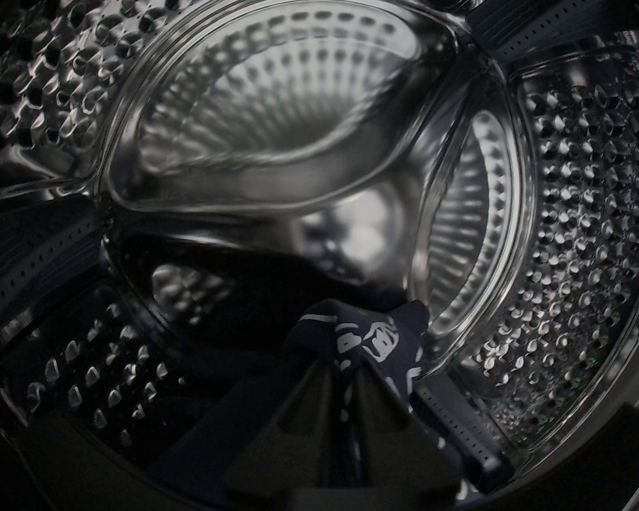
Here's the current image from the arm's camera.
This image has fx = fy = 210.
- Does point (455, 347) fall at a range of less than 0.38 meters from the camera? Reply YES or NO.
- YES
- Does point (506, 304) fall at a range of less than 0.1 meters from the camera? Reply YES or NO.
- NO
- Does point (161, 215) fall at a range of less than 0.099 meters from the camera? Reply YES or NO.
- NO
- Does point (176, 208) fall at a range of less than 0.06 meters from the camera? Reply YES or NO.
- NO
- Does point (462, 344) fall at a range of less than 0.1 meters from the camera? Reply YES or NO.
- NO
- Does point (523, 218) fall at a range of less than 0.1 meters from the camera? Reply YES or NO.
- NO
